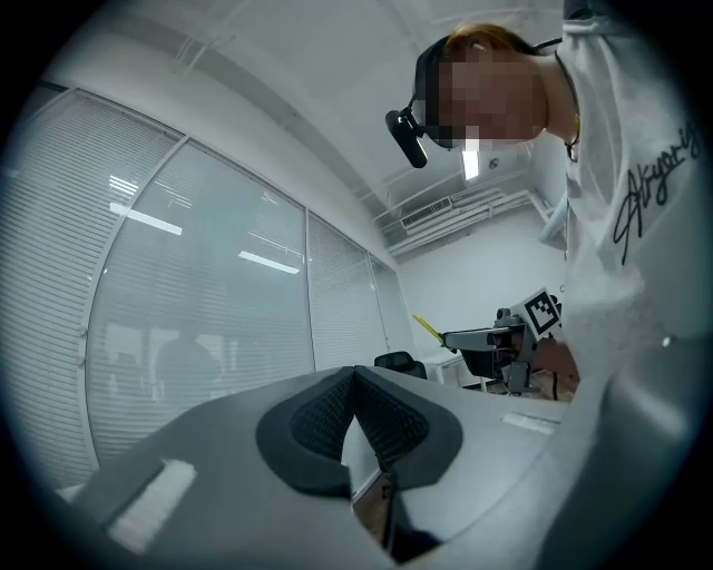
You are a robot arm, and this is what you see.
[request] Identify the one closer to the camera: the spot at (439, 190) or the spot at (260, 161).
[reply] the spot at (260, 161)
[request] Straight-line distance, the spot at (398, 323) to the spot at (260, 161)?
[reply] about 2.47 m
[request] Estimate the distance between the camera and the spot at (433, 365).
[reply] about 2.04 m
